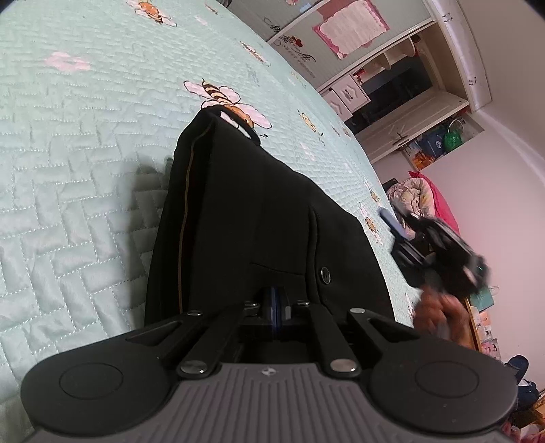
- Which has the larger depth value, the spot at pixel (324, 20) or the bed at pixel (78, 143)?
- My answer is the spot at pixel (324, 20).
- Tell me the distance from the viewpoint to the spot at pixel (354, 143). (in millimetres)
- Looks like 1521 mm.
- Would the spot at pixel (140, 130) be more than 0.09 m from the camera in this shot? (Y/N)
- Y.
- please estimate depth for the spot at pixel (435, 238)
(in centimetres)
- It's roughly 30.5 cm from the lens.
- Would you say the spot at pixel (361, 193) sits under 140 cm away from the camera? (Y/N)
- Y.
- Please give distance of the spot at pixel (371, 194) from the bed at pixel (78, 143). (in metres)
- I'd say 1.094 m.
